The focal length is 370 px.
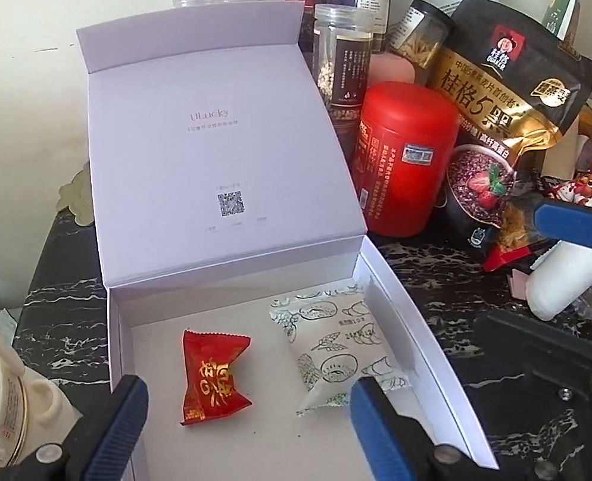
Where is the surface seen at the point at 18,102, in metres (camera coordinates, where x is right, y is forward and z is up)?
(-0.396, 0.398, 0.222)

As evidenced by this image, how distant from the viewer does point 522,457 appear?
22.8 centimetres

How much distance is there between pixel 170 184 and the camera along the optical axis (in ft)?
0.939

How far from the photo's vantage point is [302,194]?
31.1 cm

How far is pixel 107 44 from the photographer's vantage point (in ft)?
0.931

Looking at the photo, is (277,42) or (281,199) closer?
(281,199)

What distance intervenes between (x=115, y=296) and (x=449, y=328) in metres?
0.300

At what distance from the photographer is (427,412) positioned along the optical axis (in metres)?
0.251

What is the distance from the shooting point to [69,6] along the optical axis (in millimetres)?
337

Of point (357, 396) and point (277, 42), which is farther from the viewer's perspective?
point (277, 42)

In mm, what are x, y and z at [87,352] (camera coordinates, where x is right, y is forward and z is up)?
(-181, 271, -95)

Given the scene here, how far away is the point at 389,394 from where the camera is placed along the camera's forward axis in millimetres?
267

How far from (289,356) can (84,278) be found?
8.82 inches

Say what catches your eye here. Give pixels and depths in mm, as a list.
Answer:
- open box (432, 371): 247 mm
- white packet (336, 356): 240 mm
- red candy (214, 380): 235 mm

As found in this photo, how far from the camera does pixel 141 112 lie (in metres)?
0.300

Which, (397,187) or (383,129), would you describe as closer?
(383,129)

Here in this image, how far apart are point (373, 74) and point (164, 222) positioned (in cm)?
26.4

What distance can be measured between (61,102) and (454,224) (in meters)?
0.549
